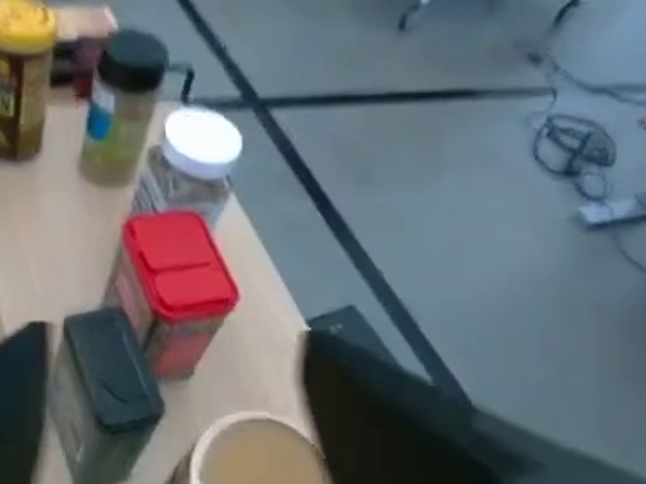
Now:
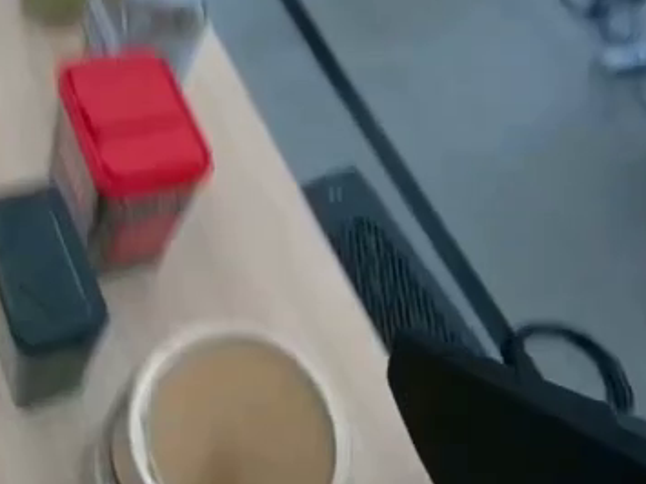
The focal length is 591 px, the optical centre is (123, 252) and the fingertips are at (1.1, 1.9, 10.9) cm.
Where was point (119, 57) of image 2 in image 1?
[167, 215]
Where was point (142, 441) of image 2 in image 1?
out of view
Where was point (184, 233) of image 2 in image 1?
[213, 352]
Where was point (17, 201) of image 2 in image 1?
[96, 318]
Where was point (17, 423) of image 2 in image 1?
out of view
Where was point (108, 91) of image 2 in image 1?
[161, 241]
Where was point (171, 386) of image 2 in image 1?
[221, 451]
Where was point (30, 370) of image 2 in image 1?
[100, 449]
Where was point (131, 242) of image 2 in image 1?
[175, 357]
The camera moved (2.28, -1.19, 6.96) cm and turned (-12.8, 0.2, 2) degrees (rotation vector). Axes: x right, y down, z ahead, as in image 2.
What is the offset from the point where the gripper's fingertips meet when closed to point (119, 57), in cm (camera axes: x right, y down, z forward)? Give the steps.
In image 1: (167, 215)
Lens distortion: small
Without the rotation = (167, 215) rotated by (12.8, -0.2, -2) degrees = (163, 77)
Parallax in x = 163 − 119 = 44 px
Pixels from centre = 163 − 123 = 40 px
Depth = (focal length × move right − pixels from centre × move ahead) ÷ parallax = (591 × 2.28 − 40 × 6.96) ÷ 44 = (1347.48 − 278.4) ÷ 44 = 1069.08 ÷ 44 = 24.3 cm
Right of the camera = (x − centre x) × depth ÷ focal length = (119 − 123) × 24.3 ÷ 591 = -0.2 cm
Down from the camera = (y − centre y) × depth ÷ focal length = (57 − 252) × 24.3 ÷ 591 = -8.0 cm
Offset = (right, down, depth) − fingertips = (-0.2, -8.0, 24.3) − (1.1, 1.9, 10.9) = (-1.3, -9.9, 13.4) cm
Between the fingers? no
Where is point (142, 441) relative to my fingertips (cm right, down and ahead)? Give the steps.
In image 1: out of view, so can't triangulate
Estimated depth ≈ 14.4 cm
Right of the camera = (x − centre x) × depth ÷ focal length = (142 − 123) × 14.4 ÷ 591 = 0.5 cm
Down from the camera = (y − centre y) × depth ÷ focal length = (441 − 252) × 14.4 ÷ 591 = 4.6 cm
Offset = (right, down, depth) − fingertips = (0.5, 4.6, 14.4) − (1.1, 1.9, 10.9) = (-0.6, 2.7, 3.5) cm
Between the fingers? no
